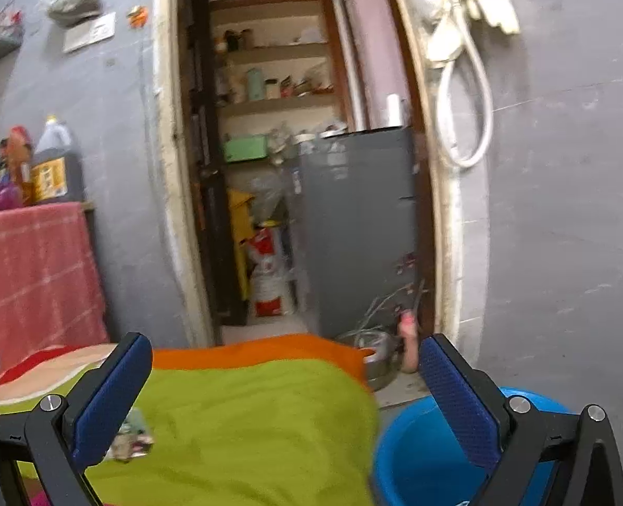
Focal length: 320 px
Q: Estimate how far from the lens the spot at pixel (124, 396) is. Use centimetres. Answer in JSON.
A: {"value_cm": 7.9}
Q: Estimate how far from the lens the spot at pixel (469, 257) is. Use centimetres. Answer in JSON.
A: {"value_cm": 84.5}
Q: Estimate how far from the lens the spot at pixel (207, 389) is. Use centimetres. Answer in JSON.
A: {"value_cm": 31.3}
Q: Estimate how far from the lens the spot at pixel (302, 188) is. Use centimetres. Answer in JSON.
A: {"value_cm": 114.3}
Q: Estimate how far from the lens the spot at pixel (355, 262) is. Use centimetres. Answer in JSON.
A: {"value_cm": 120.2}
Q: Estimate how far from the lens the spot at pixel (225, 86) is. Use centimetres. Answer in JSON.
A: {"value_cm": 180.3}
